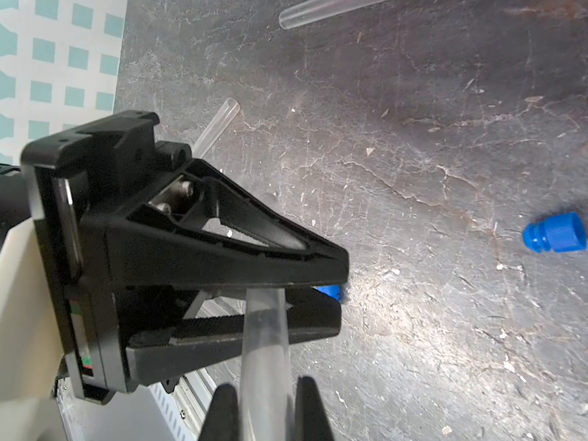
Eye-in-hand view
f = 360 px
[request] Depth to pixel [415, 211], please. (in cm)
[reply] 22.9 centimeters
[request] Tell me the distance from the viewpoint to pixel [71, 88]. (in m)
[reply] 0.559 meters
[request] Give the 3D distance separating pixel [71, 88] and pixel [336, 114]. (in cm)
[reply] 52.1 centimeters
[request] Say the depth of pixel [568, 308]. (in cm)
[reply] 18.4 centimeters
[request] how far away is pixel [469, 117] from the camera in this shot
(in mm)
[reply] 206 millimeters
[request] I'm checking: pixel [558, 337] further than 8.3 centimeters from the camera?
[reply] Yes
